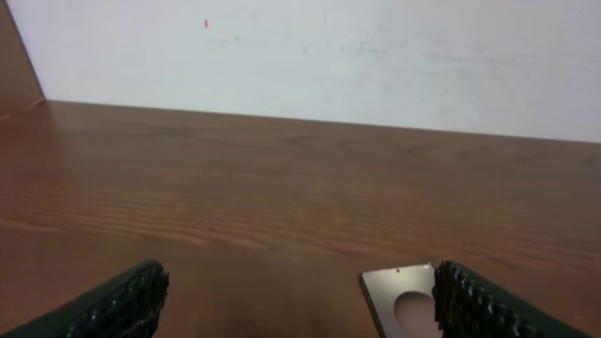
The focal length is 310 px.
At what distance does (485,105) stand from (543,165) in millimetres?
149

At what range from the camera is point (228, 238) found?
1.077 feet

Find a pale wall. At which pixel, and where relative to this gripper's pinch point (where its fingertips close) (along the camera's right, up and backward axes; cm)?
[329, 47], offset (4.8, 25.1, -44.9)

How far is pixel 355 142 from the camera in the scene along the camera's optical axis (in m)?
0.546

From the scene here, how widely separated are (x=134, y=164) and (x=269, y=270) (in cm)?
27.9

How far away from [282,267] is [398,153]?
311 mm

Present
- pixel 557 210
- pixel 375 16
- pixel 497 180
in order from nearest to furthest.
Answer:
pixel 557 210 → pixel 497 180 → pixel 375 16

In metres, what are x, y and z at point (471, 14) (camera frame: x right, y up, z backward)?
(0.284, 0.260, -0.508)

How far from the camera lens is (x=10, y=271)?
27.7 cm

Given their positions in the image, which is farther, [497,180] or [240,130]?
[240,130]

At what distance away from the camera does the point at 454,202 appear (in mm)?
410

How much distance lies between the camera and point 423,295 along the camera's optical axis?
271mm

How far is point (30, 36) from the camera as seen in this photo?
56.3 cm

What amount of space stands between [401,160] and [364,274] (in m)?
0.264

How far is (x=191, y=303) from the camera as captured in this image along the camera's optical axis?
0.858 ft

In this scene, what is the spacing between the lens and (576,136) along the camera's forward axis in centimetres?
61.2

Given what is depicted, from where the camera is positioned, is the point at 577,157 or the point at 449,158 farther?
the point at 577,157

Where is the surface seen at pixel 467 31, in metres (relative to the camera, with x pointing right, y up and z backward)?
(0.283, 0.237, -0.521)
